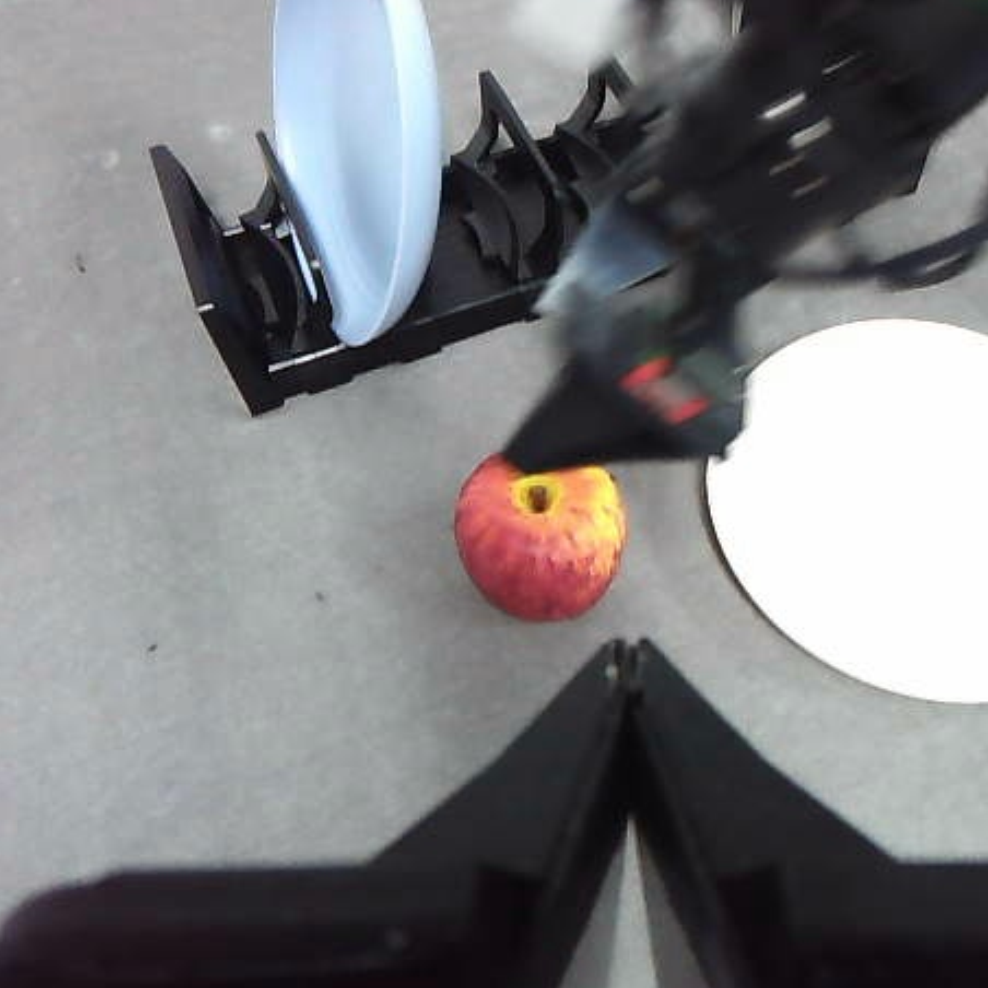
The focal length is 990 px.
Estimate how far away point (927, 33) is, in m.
0.238
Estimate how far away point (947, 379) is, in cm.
51.6
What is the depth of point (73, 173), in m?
0.598
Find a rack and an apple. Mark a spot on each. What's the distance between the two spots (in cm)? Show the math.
Rack: pixel (243, 318), depth: about 48.8 cm
Apple: pixel (540, 538), depth: about 39.9 cm
Difference across the image: about 18.4 cm
Depth difference = 48.8 - 39.9 = 8.9 cm
Straight-line distance = sqrt(difference across the image^2 + depth difference^2) = sqrt(18.4^2 + 8.9^2) = 20.4 cm
